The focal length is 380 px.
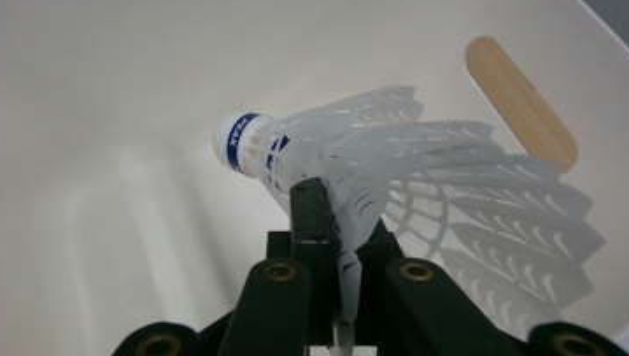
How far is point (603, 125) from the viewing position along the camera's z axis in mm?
168

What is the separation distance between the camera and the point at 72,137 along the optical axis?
196 millimetres

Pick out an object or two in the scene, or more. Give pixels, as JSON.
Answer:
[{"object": "white plastic shuttlecock", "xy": [377, 162]}]

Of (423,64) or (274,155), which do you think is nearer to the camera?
(274,155)

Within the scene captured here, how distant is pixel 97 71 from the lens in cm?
17.5

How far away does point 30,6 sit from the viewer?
138 millimetres

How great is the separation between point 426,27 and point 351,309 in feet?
0.646

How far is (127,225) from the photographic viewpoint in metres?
0.217

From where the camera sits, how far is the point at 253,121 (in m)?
0.134

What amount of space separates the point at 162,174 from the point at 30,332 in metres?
0.109

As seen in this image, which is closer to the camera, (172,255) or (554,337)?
(554,337)

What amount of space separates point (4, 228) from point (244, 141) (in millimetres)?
128

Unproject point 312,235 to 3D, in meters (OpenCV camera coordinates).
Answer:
(0.000, 0.012, 0.079)

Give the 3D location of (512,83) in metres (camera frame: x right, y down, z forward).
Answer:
(0.100, -0.048, 0.199)

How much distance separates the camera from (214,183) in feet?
0.797

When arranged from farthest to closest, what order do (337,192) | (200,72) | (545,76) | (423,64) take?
1. (423,64)
2. (200,72)
3. (545,76)
4. (337,192)

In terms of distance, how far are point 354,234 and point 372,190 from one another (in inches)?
0.50

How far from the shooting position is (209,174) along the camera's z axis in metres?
0.245
